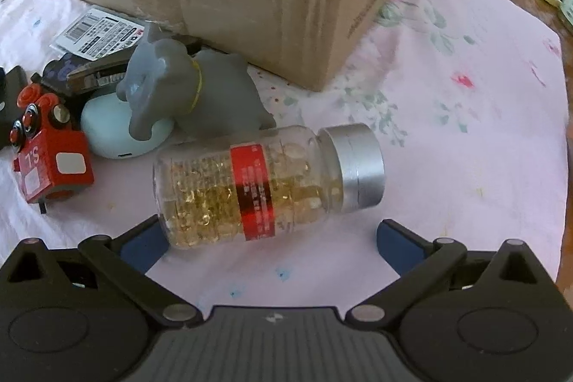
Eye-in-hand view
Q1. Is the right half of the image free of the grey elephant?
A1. yes

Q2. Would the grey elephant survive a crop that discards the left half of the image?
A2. no

